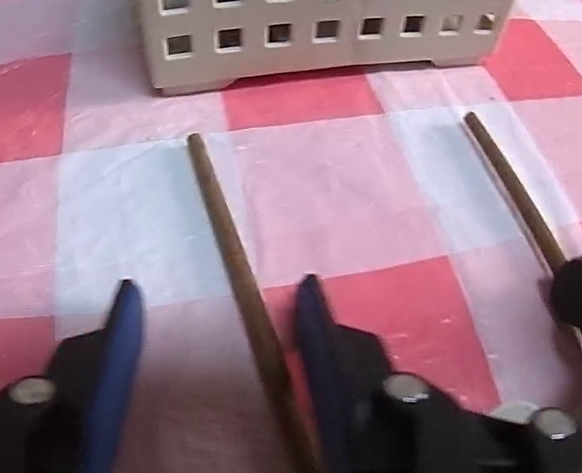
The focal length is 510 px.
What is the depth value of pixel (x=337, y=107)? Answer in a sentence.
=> Relative to the camera, pixel (x=337, y=107) sits at a depth of 17.6cm.
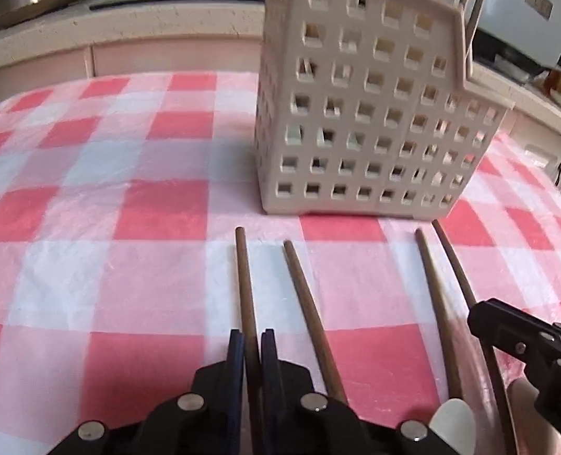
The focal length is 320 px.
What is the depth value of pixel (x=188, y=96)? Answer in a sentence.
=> Relative to the camera, pixel (x=188, y=96) sits at a depth of 32.0cm.
